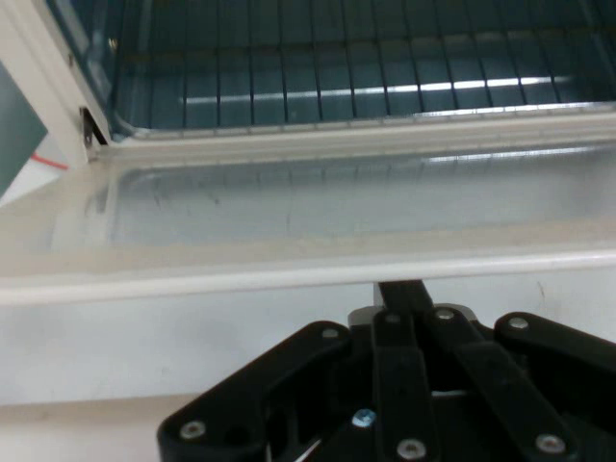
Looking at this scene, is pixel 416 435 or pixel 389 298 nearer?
pixel 416 435

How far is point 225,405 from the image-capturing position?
0.114m

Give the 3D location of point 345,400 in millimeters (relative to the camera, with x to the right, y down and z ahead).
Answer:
(9, 41, 141)

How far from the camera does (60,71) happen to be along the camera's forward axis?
32.6cm

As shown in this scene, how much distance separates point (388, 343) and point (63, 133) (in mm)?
302

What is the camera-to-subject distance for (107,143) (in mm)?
376

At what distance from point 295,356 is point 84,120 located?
283mm

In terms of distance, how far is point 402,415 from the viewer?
0.338ft

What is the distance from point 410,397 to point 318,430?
0.038 m

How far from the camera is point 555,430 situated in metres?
0.096

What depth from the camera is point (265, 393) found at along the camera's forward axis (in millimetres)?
118

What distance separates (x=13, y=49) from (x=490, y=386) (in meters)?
0.303

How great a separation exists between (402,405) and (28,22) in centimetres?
28.3

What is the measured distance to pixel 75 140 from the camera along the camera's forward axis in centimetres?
37.3

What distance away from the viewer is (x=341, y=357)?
0.137 metres

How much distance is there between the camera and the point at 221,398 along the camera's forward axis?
4.59 inches

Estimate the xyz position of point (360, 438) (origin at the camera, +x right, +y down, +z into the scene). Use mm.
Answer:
(9, 38, 107)

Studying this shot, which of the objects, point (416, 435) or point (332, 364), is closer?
point (416, 435)

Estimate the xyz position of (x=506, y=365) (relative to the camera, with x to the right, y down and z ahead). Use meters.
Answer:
(0.039, 0.027, 0.116)
